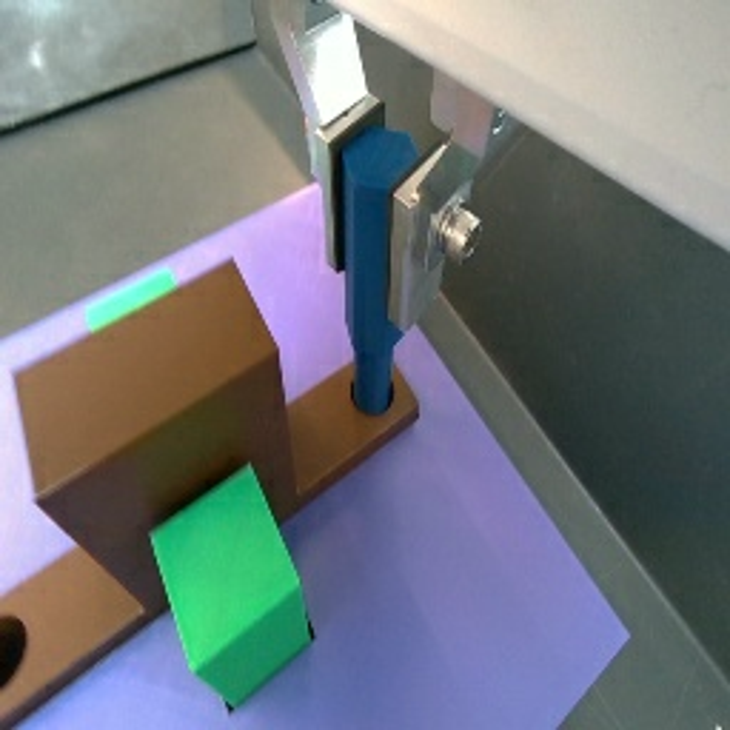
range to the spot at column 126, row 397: 4 in.
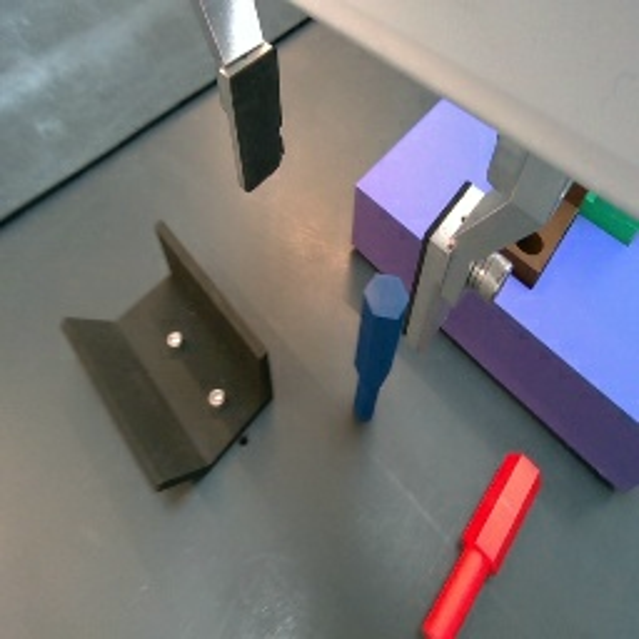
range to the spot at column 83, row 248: 13 in.
